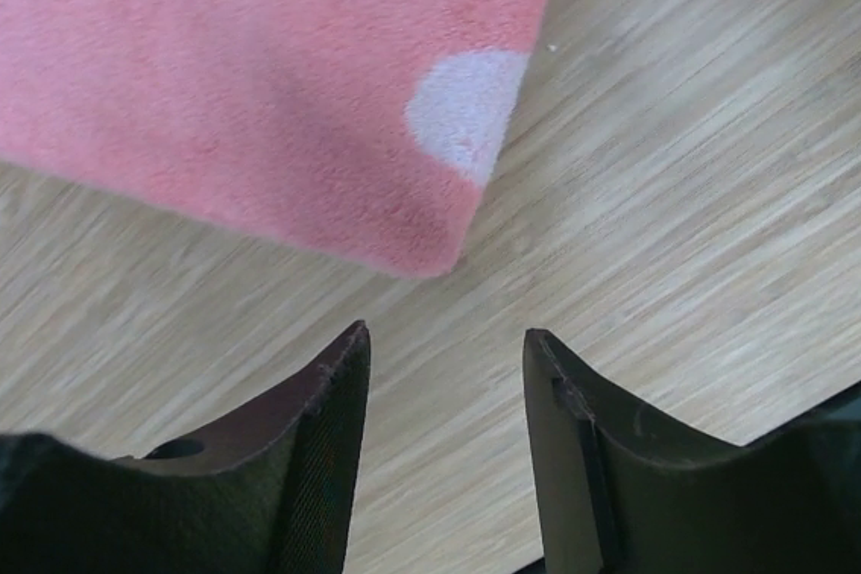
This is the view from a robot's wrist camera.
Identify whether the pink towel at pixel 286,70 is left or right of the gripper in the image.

left

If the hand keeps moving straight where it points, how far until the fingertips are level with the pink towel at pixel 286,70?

1.9 in

